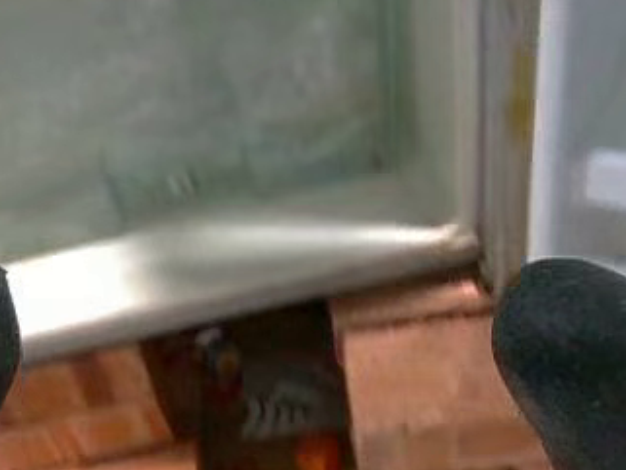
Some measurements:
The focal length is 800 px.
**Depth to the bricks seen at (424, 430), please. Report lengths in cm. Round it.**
53 centimeters.

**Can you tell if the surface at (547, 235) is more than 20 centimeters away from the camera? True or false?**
True.

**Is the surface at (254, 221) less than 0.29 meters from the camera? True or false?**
False.

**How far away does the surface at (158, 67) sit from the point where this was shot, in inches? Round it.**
21 inches.

